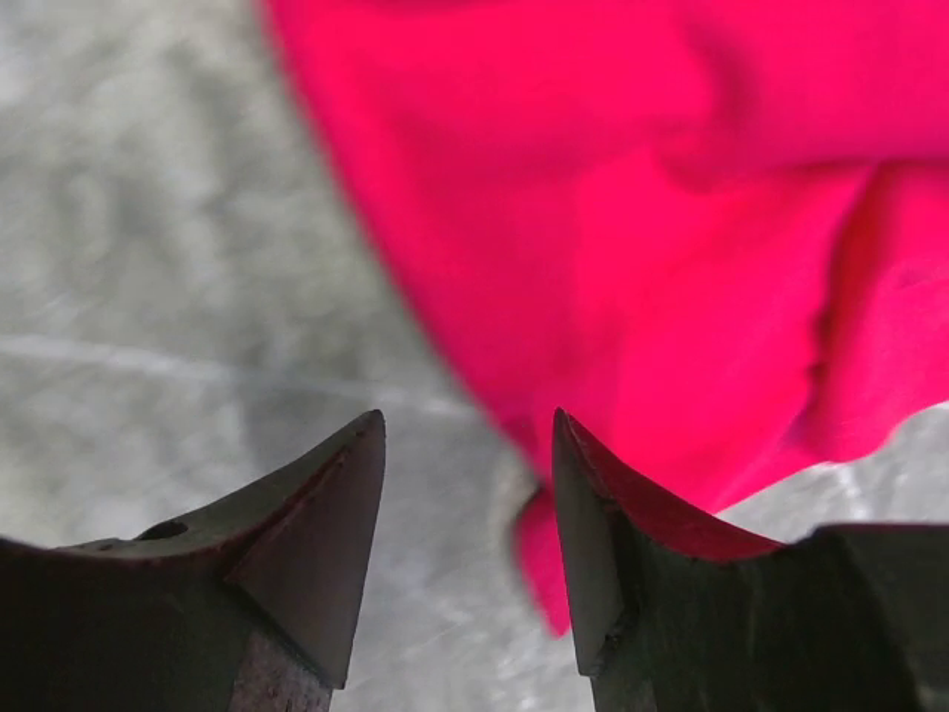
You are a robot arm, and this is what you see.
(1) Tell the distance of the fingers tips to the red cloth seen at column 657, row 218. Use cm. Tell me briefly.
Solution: Approximately 7.6 centimeters.
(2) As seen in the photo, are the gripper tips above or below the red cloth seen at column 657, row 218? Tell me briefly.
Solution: The gripper tips appear below the red cloth seen at column 657, row 218 in the photo.
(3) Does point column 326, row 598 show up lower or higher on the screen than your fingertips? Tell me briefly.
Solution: In the shot, point column 326, row 598 appears lower than the fingertips.
